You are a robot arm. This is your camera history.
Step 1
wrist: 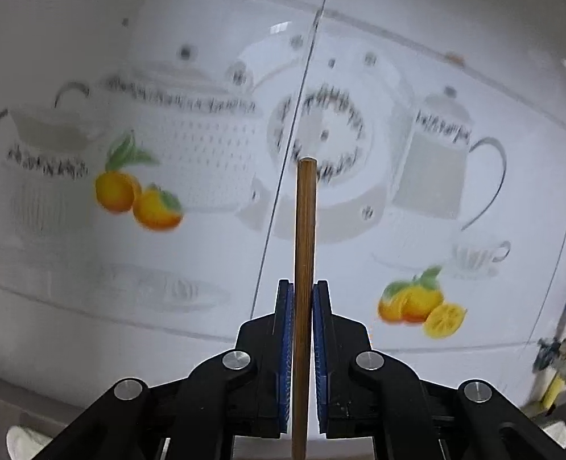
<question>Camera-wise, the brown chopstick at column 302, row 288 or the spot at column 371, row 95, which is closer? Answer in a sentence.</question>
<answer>It looks like the brown chopstick at column 302, row 288 is nearer.</answer>
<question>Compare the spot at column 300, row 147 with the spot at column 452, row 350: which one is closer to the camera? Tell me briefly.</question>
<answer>The spot at column 300, row 147, I think.</answer>
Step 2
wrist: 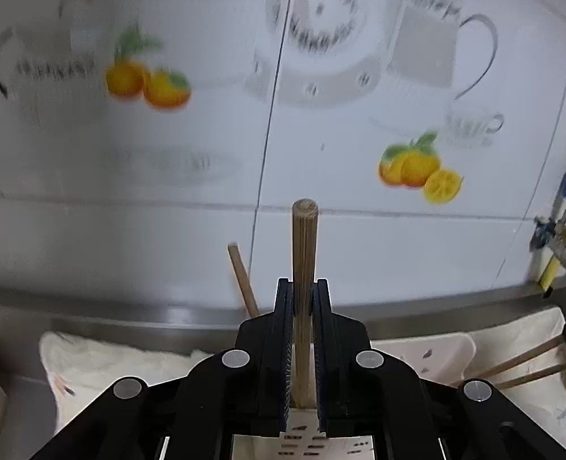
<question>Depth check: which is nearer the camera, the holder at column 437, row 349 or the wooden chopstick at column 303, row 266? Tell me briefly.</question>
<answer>The wooden chopstick, by the look of it.</answer>
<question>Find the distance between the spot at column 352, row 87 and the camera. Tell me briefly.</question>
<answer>Approximately 25.3 centimetres.</answer>
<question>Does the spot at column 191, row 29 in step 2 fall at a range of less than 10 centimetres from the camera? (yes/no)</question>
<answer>No</answer>
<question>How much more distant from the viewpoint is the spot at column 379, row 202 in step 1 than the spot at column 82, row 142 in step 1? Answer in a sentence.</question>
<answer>The gap is 4.7 centimetres.</answer>
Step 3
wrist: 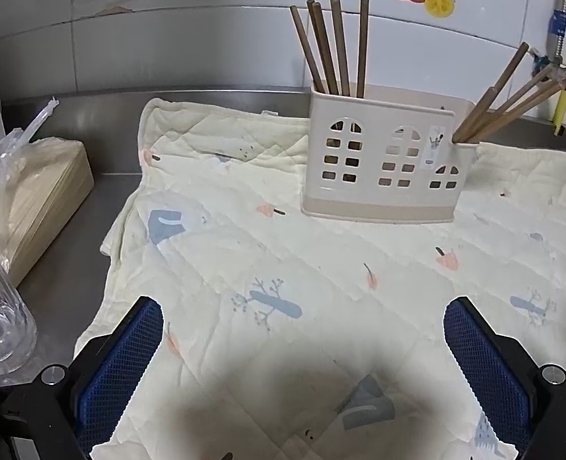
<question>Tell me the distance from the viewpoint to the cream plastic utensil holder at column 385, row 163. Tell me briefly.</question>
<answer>35.6 centimetres from the camera.</answer>
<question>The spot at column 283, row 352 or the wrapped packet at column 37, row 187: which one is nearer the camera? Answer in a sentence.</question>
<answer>The closer one is the spot at column 283, row 352.</answer>
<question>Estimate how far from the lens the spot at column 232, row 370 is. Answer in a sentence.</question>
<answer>I'd say 24.3 centimetres.</answer>
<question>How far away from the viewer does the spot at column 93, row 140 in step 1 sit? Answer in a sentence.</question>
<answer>That's 20.9 centimetres.</answer>
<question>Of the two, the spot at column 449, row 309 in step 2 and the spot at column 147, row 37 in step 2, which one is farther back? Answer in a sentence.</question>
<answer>It would be the spot at column 449, row 309 in step 2.</answer>
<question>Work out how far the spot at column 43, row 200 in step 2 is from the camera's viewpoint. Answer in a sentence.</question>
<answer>It's about 25.1 centimetres away.</answer>
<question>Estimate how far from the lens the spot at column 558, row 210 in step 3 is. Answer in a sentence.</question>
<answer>I'd estimate 44.4 centimetres.</answer>
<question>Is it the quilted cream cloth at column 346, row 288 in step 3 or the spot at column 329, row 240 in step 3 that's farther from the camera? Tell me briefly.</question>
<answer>the spot at column 329, row 240 in step 3</answer>
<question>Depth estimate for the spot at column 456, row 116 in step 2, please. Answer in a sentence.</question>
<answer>Its depth is about 28.1 centimetres.</answer>
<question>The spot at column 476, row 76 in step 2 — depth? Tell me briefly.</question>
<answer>Approximately 26.3 centimetres.</answer>
